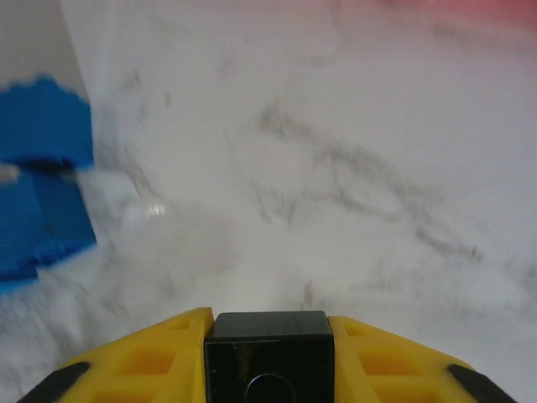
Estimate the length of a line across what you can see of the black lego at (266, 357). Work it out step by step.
Real size ~ 2.7 cm
Edge pixels: (205, 357), (333, 357)
Size in pixels = 333 - 205 = 128 px
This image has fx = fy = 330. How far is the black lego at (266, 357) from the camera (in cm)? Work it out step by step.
Depth = focal length * real size / size in pixels = 330 * 2.7 / 128 = 7.0 cm
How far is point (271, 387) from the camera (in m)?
0.071
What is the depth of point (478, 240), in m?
0.149
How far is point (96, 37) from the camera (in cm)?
19.8
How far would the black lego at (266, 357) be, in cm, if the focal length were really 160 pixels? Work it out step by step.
Depth = focal length * real size / size in pixels = 160 * 2.7 / 128 = 3.4 cm
